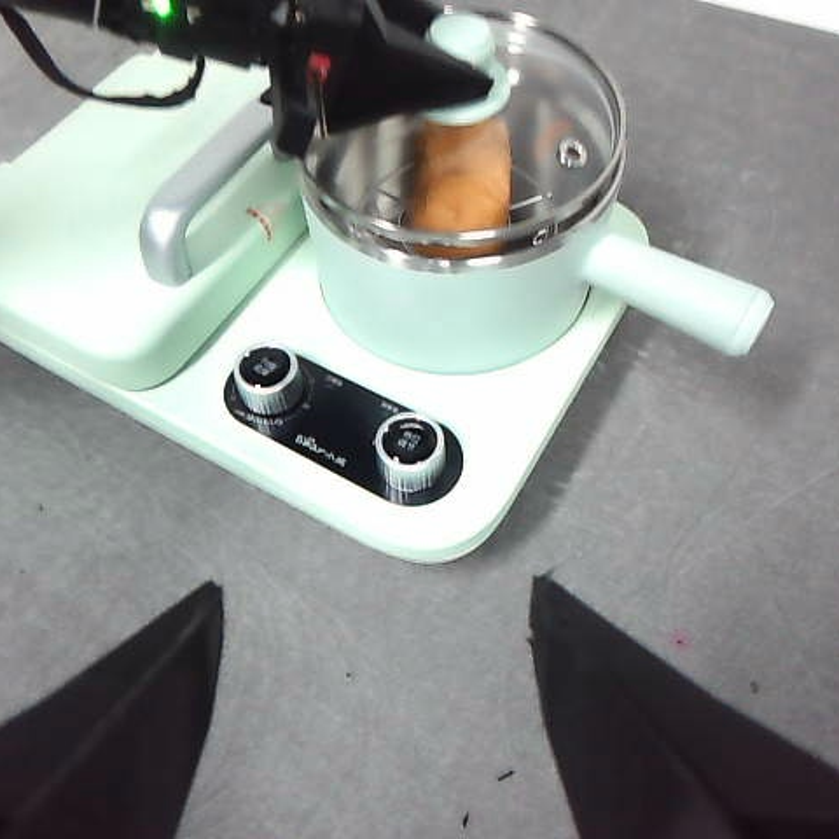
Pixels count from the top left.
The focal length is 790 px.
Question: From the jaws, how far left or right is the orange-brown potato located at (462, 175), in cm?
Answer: 4.2cm right

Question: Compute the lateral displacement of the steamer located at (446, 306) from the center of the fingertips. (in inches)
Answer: 1.3in right

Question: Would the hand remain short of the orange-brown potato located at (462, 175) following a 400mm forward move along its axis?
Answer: No

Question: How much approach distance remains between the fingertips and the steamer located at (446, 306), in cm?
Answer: 25.6cm

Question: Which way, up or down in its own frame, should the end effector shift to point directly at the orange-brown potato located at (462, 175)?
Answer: Up

